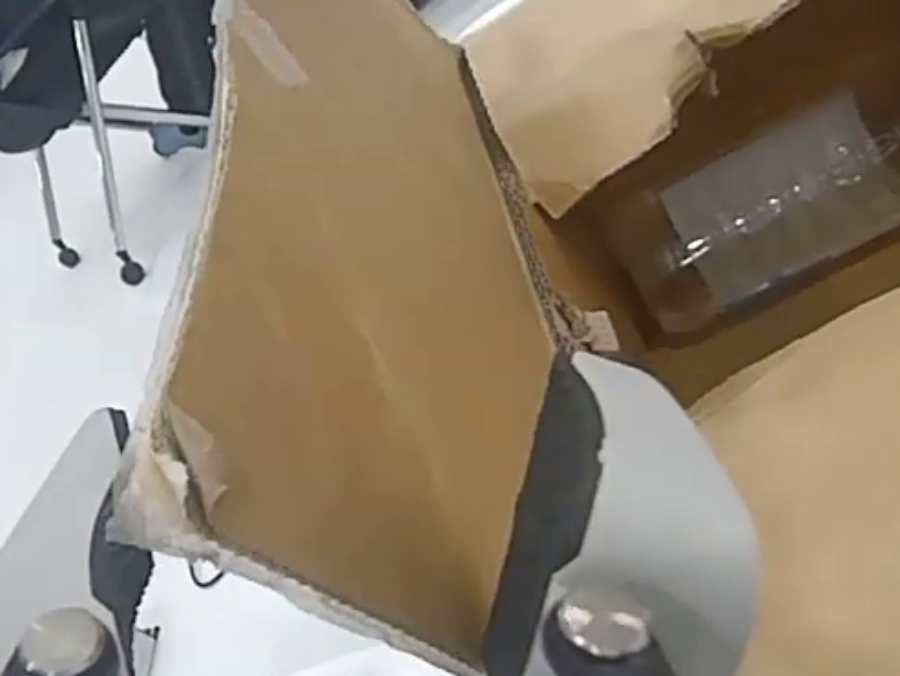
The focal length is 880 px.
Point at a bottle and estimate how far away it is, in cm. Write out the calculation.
Location: (844, 172)
Edge pixels: (818, 101), (884, 234)
Size in pixels = sqrt((884 - 818)^2 + (234 - 101)^2) = 148 px
Physical size ≈ 6.3 cm
Distance from the camera = focal length * physical size / size in pixels = 880 * 6.3 / 148 = 37.5 cm
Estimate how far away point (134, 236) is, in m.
2.412
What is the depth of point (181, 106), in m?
2.329
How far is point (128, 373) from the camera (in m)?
2.054
